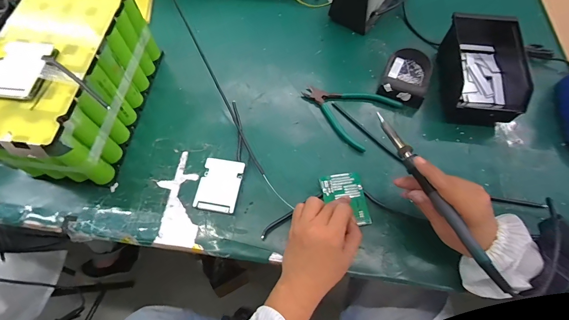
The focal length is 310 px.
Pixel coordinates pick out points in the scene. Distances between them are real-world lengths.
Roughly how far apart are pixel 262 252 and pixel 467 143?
368 mm

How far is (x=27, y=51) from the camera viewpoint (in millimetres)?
382

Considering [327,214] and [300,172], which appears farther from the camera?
[300,172]

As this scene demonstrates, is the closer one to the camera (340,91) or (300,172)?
(300,172)

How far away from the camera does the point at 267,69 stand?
566 mm

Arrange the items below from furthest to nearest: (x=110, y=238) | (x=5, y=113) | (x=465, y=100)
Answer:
(x=465, y=100), (x=110, y=238), (x=5, y=113)

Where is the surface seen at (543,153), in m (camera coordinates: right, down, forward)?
(0.417, -0.010, 0.499)

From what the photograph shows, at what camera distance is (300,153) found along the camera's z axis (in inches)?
19.48

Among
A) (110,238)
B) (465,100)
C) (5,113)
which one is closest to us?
(5,113)

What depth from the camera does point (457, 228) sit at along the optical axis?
346 mm

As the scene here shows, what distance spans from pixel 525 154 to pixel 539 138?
0.170 ft

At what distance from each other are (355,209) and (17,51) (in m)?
0.483

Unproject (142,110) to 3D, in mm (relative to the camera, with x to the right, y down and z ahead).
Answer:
(-242, -83, 525)

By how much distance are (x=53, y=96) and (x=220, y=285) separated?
0.655 meters

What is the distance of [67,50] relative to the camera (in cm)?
39.7

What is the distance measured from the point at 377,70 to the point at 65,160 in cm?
49.9

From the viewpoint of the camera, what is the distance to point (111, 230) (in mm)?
445

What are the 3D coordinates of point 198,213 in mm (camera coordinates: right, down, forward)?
(-125, 78, 452)

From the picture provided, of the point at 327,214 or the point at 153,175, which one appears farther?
the point at 153,175

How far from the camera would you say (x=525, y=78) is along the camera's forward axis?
0.476 meters

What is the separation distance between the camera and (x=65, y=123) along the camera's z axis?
1.195 ft

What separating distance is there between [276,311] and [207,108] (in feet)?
1.080

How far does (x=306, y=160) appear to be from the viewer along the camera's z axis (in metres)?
0.493
